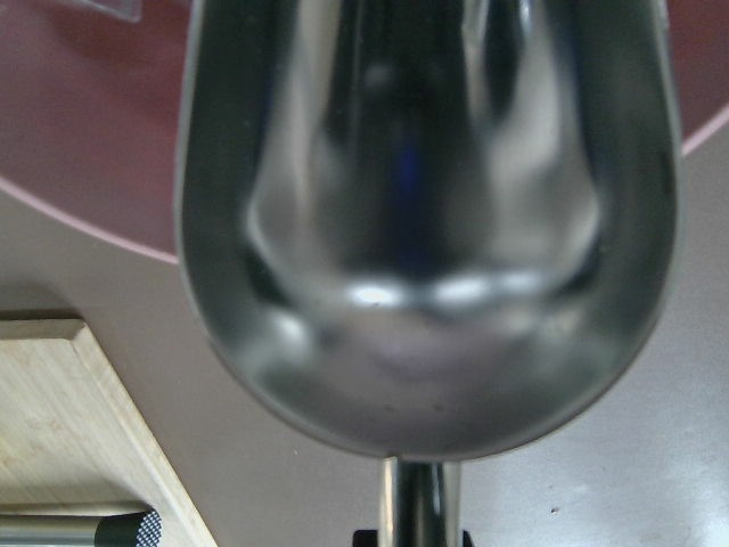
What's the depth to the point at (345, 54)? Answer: 5.1 inches
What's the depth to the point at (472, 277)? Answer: 5.2 inches
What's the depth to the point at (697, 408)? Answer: 12.1 inches
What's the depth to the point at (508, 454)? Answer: 13.6 inches
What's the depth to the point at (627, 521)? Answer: 15.3 inches
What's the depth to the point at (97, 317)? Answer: 11.2 inches
